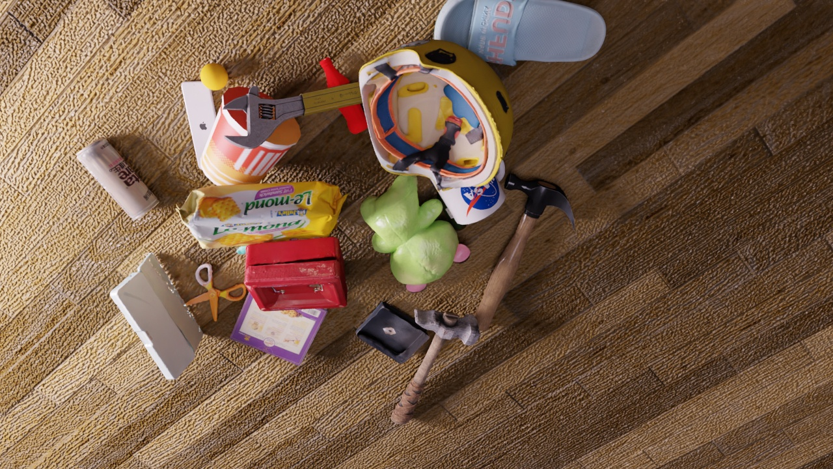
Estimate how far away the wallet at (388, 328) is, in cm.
112.6
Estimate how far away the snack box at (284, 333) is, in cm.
111.3
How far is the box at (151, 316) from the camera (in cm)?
105.9
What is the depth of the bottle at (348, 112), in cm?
91.5
